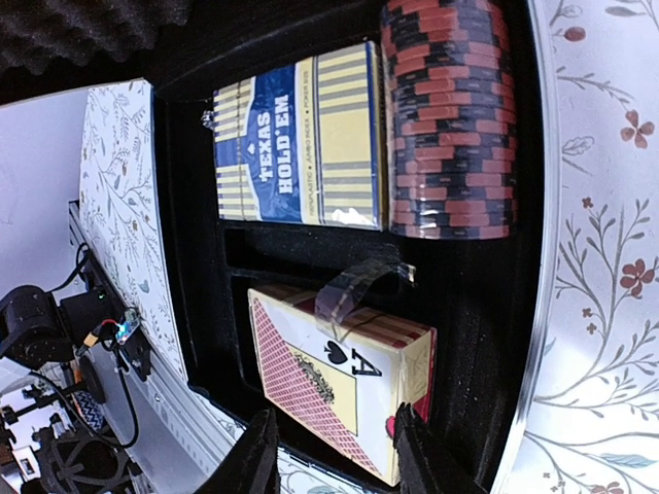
From the fingertips, the distance to the gold-and-blue striped card box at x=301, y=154 comes to four inches.
